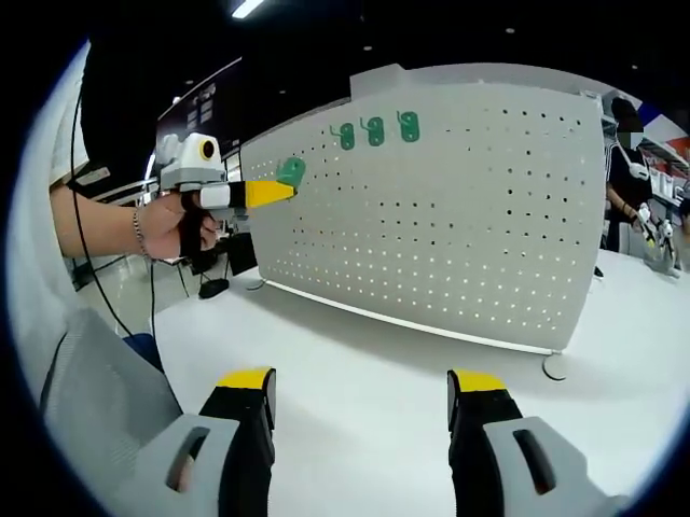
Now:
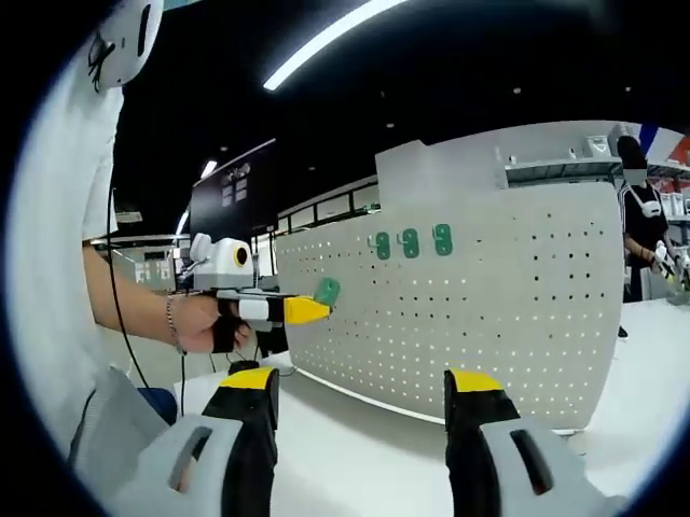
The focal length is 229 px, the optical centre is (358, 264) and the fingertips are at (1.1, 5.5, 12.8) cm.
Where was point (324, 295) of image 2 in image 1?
[288, 175]
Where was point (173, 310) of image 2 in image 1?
[139, 217]
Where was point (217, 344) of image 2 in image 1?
[183, 245]
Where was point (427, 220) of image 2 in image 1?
[393, 108]
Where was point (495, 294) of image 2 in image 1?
[465, 188]
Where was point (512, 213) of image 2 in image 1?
[484, 105]
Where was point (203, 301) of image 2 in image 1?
[167, 199]
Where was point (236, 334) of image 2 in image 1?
[202, 230]
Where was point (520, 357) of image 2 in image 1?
[491, 270]
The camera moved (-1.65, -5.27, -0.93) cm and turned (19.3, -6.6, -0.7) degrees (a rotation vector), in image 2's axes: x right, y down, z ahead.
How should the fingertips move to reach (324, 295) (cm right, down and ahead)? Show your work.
Same point in image 1: (288, 175)
Lens distortion: too large to triangulate
Estimated depth ~ 24.1 cm
Right of the camera = (x - centre x) * depth / focal length = (324 - 358) * 24.1 / 229 = -3.6 cm
Down from the camera = (y - centre y) * depth / focal length = (295 - 264) * 24.1 / 229 = 3.3 cm
From the fingertips = (right, down, depth) - fingertips = (-3.6, 3.3, 24.1) - (1.1, 5.5, 12.8) = (-4.7, -2.2, 11.3) cm
Between the fingers? no
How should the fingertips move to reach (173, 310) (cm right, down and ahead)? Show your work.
Same point in image 1: (139, 217)
Lens distortion: too large to triangulate
Estimated depth ~ 20.9 cm
Right of the camera ~ -22.9 cm
Down from the camera ~ 5.7 cm
From the fingertips = (right, down, depth) - fingertips = (-22.9, 5.7, 20.9) - (1.1, 5.5, 12.8) = (-24.0, 0.2, 8.1) cm
Between the fingers? no
